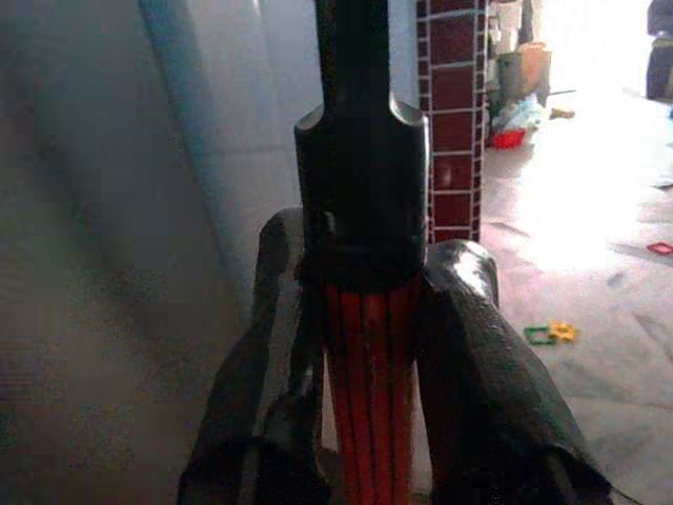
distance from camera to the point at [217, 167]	62 centimeters
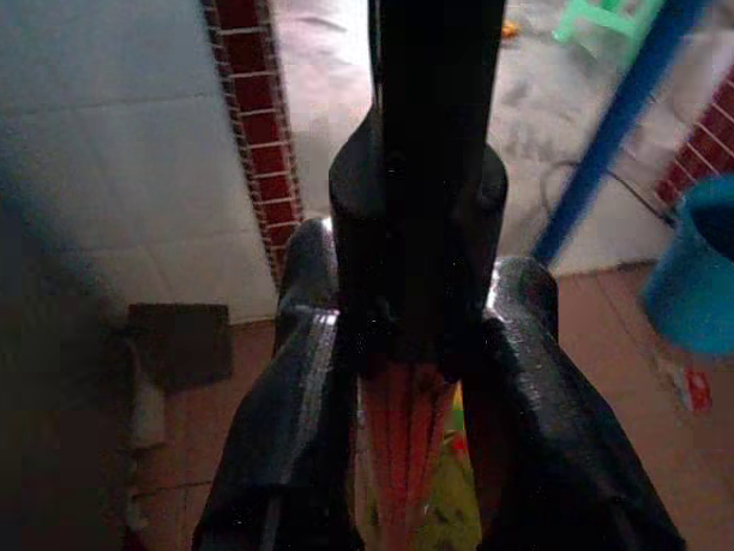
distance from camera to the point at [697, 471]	79 centimeters
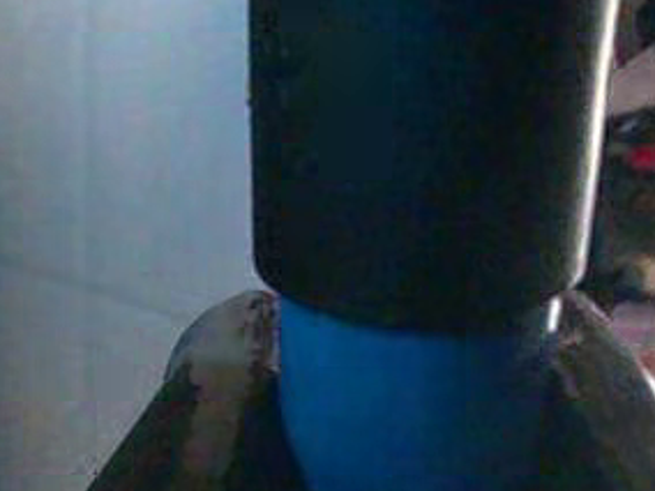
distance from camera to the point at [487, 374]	6 centimeters
